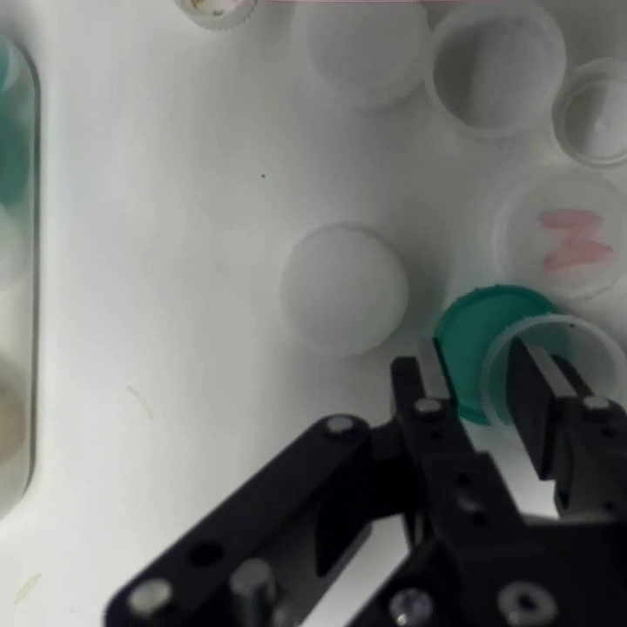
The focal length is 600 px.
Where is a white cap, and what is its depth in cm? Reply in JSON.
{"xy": [610, 116], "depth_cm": 17.7}
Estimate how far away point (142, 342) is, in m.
0.20
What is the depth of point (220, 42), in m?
0.19
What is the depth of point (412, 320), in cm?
18.7
